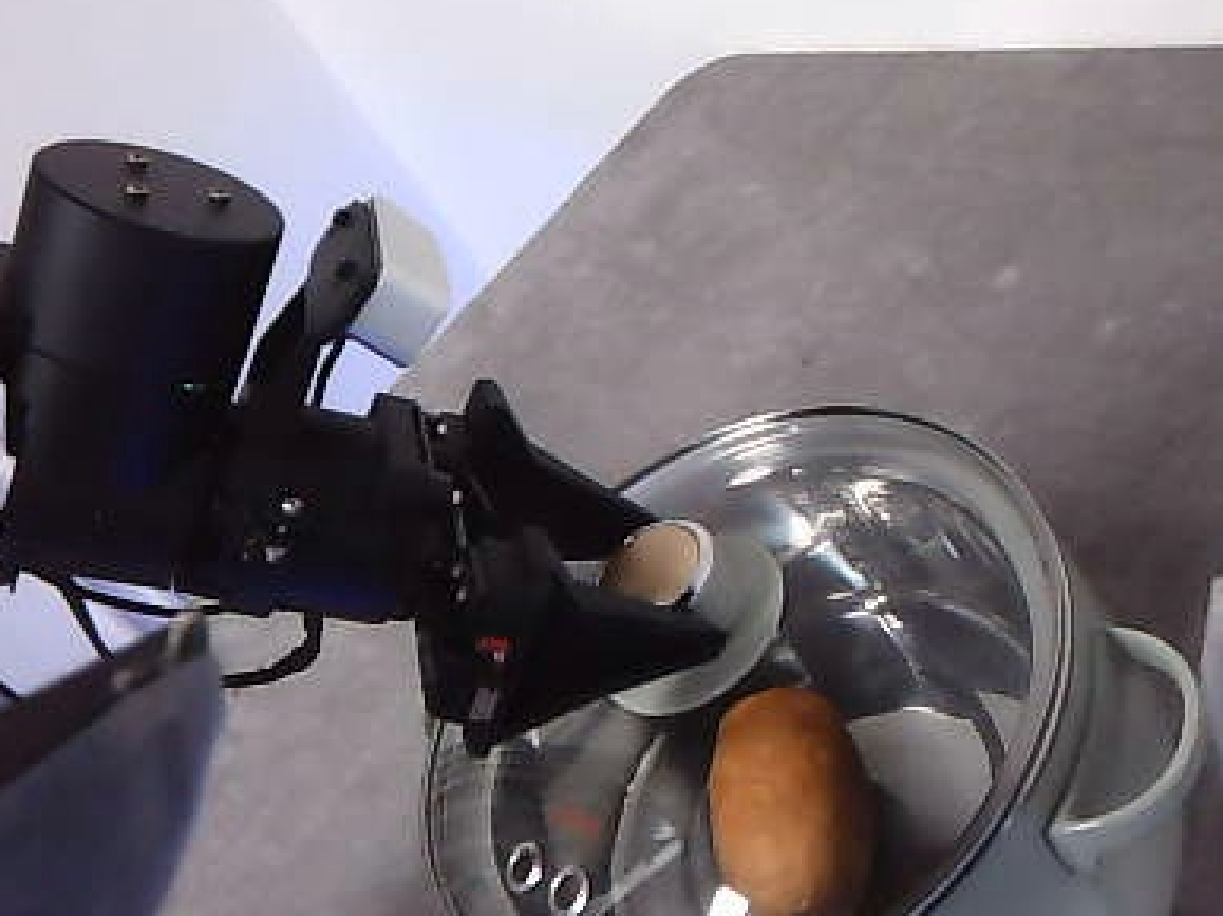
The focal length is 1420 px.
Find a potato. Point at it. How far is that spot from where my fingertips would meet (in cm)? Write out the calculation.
Where the fingertips would meet: at (724, 655), depth ≈ 13.4 cm
Potato: at (787, 787), depth ≈ 47.9 cm
Ahead = object depth - fingertip depth = 47.9 - 13.4 = 34.5 cm
Right of the fingertips ≈ 2.1 cm
Down from the fingertips ≈ 11.1 cm
Total distance = sqrt(ahead^2 + right^2 + down^2) = sqrt(34.5^2 + 2.1^2 + 11.1^2) = 36.3 cm
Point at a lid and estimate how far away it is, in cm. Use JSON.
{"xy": [568, 844], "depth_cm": 53.5}
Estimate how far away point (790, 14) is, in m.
1.070
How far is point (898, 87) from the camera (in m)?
0.988
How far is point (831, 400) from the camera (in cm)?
78.3
